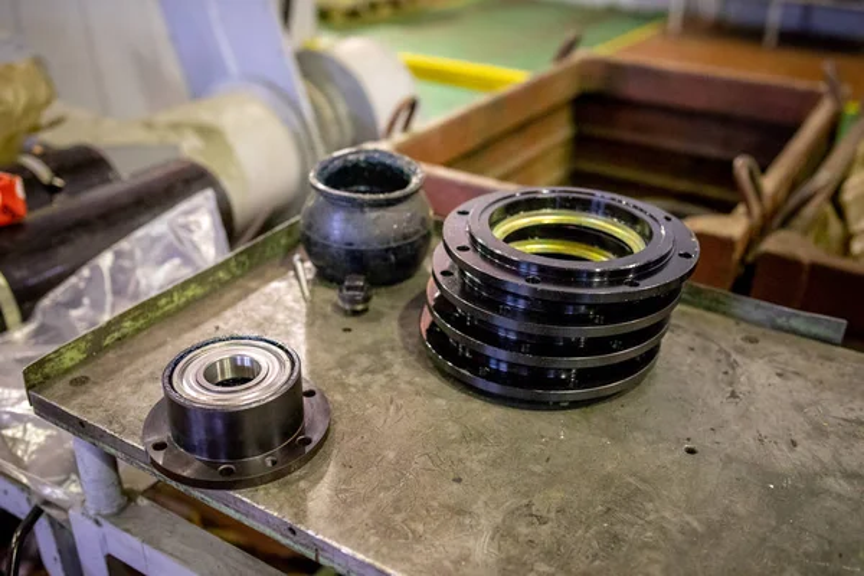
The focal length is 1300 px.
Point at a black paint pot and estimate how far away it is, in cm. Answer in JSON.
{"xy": [367, 216], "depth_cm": 140.4}
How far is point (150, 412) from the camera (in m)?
1.232
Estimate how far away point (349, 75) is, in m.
2.454
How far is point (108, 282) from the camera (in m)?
1.664
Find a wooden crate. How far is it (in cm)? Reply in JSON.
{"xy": [644, 143], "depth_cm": 250.0}
